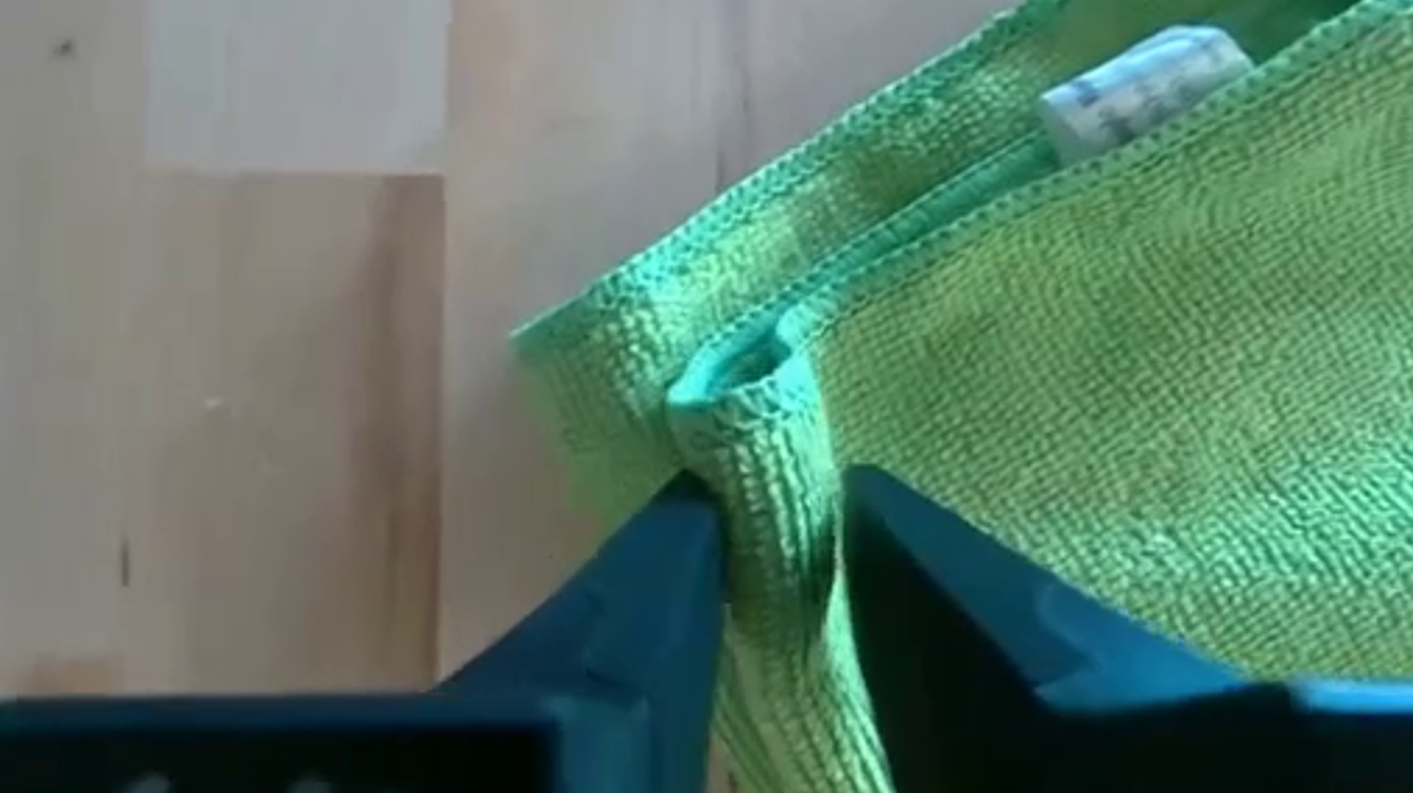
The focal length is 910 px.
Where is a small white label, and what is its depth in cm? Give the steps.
Pixel: (1137, 82)
Edges: (1051, 136), (1234, 39)
Size in the image = sqrt((1234 - 1051)^2 + (136 - 39)^2) = 207 px
Actual size: about 2.7 cm
Distance from the camera = focal length * actual size / size in the image = 910 * 2.7 / 207 = 11.9 cm
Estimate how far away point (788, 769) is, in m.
0.105
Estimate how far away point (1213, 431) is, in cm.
12.2
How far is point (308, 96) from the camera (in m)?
0.134
